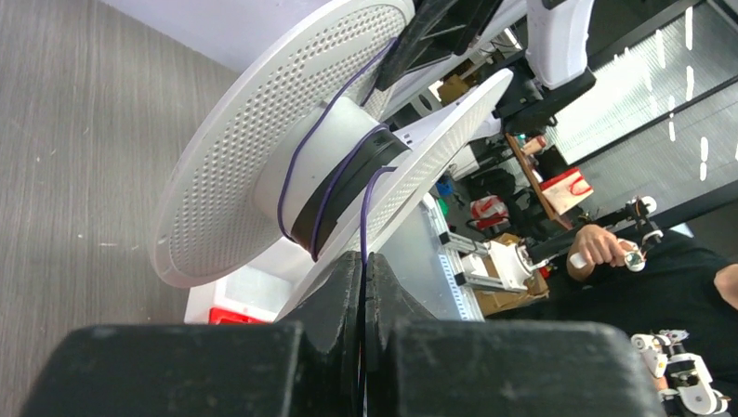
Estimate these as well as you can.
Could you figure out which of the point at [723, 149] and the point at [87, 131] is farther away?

the point at [723, 149]

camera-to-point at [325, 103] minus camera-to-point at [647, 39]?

-12 feet

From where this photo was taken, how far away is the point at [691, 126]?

11 feet

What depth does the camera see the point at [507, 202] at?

13 feet

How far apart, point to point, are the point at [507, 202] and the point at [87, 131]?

13 feet

